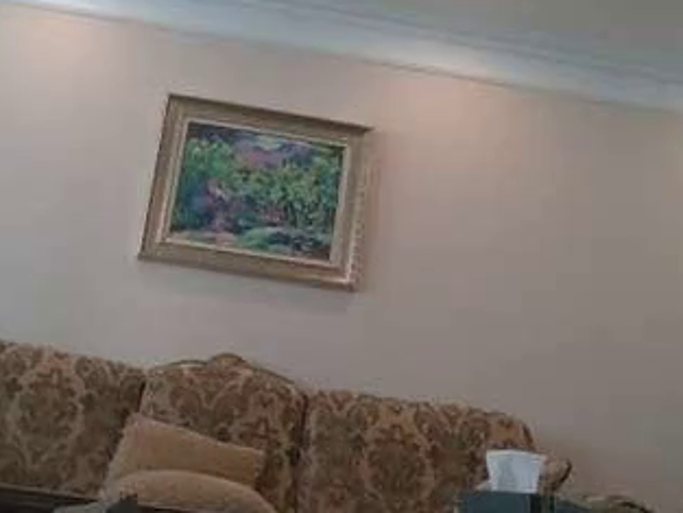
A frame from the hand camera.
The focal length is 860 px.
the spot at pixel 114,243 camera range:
3.1 m
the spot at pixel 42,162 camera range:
3.1 m
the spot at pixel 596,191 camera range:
3.4 m
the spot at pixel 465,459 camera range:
2.7 m
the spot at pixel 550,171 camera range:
3.4 m
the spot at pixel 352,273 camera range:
3.2 m
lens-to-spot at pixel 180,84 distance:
3.3 m
